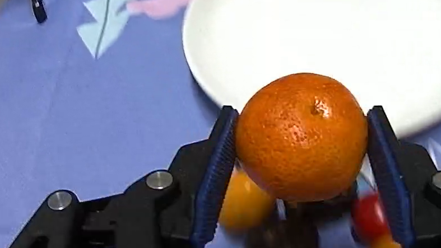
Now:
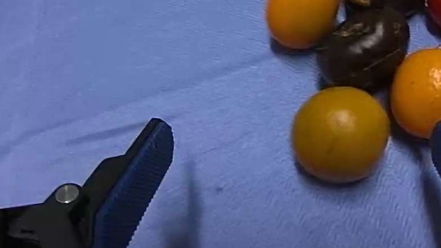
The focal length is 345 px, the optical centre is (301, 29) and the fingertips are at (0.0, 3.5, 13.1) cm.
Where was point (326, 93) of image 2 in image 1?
out of view
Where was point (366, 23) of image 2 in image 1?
[282, 241]
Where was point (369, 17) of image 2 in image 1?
[289, 234]
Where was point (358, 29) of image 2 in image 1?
[276, 244]
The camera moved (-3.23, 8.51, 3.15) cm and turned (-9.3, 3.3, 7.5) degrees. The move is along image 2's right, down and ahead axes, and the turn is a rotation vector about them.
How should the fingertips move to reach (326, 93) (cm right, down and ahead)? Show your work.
Match in image 1: out of view, so can't triangulate
Depth ~ 12.2 cm
Right of the camera = (x - centre x) * depth / focal length = (326 - 301) * 12.2 / 345 = 0.9 cm
Down from the camera = (y - centre y) * depth / focal length = (93 - 29) * 12.2 / 345 = 2.3 cm
From the fingertips = (right, down, depth) - fingertips = (0.9, 2.3, 12.2) - (0.0, 3.5, 13.1) = (0.9, -1.2, -0.9) cm
Is that point where the fingertips would close? maybe
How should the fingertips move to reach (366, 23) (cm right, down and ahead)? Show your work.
Match in image 1: (282, 241)
Lens distortion: too large to triangulate
Depth ~ 13.7 cm
Right of the camera = (x - centre x) * depth / focal length = (366 - 301) * 13.7 / 345 = 2.6 cm
Down from the camera = (y - centre y) * depth / focal length = (23 - 29) * 13.7 / 345 = -0.2 cm
From the fingertips = (right, down, depth) - fingertips = (2.6, -0.2, 13.7) - (0.0, 3.5, 13.1) = (2.6, -3.7, 0.6) cm
Is that point where the fingertips would close? no
